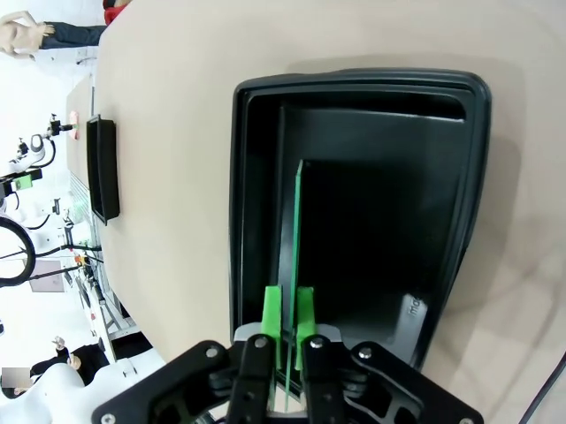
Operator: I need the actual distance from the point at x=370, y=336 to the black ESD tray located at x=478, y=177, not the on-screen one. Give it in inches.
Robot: 4.6
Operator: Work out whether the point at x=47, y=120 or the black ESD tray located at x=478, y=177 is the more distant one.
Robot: point at x=47, y=120
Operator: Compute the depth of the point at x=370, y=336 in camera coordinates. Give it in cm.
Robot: 17.3
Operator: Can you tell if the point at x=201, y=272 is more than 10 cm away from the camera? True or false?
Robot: True.
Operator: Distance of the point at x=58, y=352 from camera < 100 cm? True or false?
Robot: False.
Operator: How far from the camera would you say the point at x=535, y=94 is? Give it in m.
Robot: 0.091
